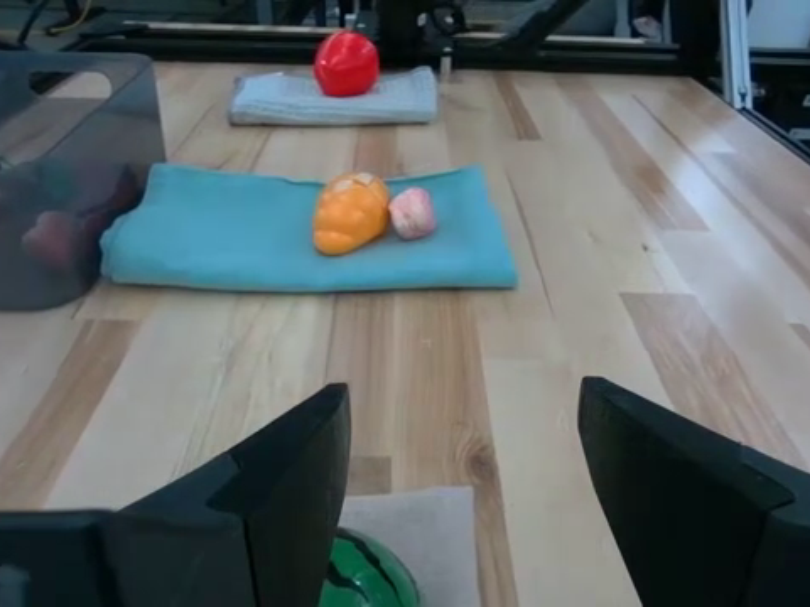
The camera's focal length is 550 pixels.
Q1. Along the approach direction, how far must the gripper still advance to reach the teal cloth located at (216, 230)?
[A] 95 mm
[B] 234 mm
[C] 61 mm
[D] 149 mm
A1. [B] 234 mm

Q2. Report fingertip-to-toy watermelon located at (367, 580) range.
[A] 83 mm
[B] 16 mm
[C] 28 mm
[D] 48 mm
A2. [D] 48 mm

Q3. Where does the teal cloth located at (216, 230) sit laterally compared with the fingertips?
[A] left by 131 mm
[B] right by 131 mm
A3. [A] left by 131 mm

